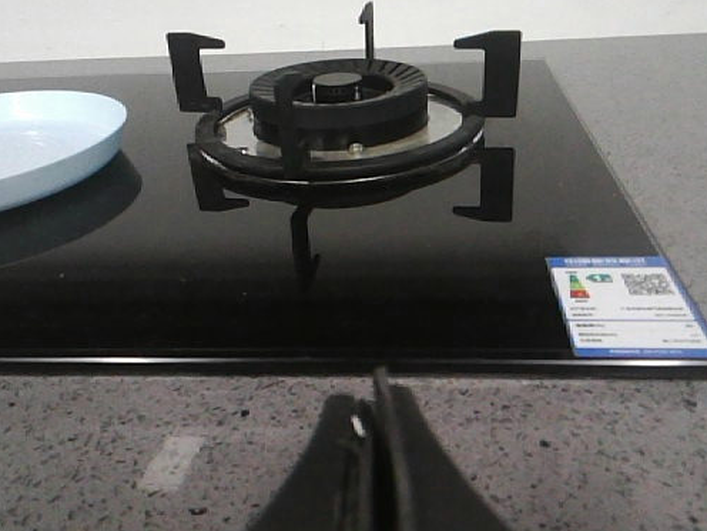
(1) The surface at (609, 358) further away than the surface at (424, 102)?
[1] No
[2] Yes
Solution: [1]
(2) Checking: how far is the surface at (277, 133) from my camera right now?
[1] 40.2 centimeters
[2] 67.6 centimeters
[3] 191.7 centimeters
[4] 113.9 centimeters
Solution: [1]
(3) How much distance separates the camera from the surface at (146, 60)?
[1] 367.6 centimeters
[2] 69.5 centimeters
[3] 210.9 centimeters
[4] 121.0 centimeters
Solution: [2]
